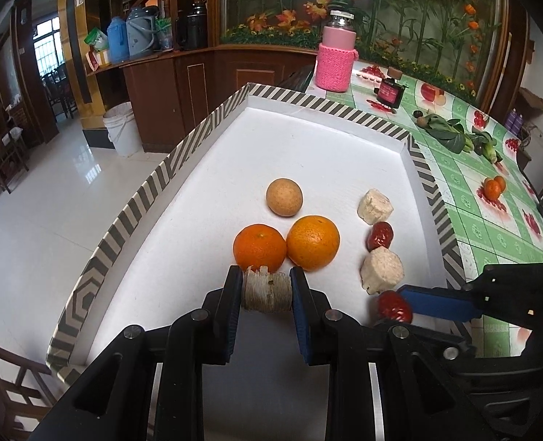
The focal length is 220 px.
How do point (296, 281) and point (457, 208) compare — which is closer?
point (296, 281)

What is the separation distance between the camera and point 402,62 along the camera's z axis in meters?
0.893

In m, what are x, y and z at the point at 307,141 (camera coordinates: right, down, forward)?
(0.040, -0.088, 0.237)

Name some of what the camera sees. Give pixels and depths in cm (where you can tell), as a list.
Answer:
- tan round fruit [284, 197]: 15.0 cm
- small dark jar [389, 90]: 37.7 cm
- white tray [325, 136]: 25.0 cm
- green patterned tablecloth [492, 215]
- pink knitted bottle [335, 57]: 34.6 cm

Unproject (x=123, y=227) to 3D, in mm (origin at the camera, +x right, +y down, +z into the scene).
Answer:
(-83, 4, 107)

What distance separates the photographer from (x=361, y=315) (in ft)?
0.409

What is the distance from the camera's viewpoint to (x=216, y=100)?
4.198 feet

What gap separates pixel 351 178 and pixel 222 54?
1.278 m

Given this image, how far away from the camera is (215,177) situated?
0.180 m

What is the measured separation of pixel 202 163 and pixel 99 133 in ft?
6.479

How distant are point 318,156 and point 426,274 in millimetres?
153

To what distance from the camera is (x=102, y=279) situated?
0.094 metres

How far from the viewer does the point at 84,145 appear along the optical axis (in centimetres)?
157.6

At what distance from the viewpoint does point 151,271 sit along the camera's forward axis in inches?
4.84

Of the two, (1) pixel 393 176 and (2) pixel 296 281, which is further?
(1) pixel 393 176

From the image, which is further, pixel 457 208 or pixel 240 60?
pixel 240 60

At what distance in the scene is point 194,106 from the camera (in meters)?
1.232

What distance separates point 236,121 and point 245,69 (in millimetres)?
1138
